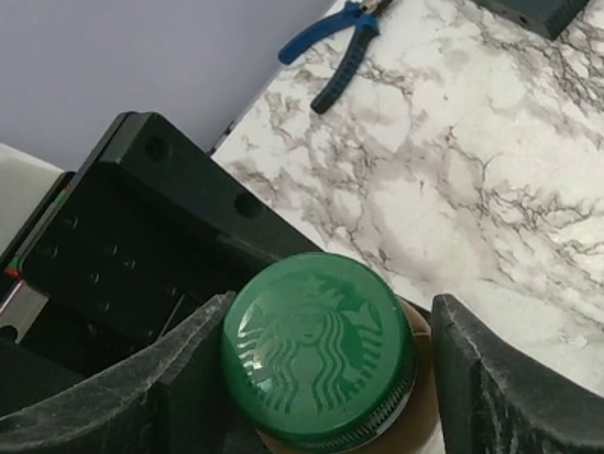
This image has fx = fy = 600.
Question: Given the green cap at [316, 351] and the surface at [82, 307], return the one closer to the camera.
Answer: In the depth comparison of the green cap at [316, 351] and the surface at [82, 307], the closer one is the green cap at [316, 351].

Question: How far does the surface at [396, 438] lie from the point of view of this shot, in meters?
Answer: Relative to the camera, the surface at [396, 438] sits at a depth of 0.127 meters.

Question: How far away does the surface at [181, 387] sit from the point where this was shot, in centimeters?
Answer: In camera coordinates, the surface at [181, 387] has a depth of 9.7 centimeters.

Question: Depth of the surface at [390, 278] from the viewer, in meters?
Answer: From the viewpoint of this photo, the surface at [390, 278] is 0.481 meters away.

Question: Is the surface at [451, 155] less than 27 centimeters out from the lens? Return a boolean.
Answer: False

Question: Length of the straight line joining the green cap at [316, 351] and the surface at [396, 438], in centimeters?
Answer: The segment joining the green cap at [316, 351] and the surface at [396, 438] has a length of 2.9 centimeters.

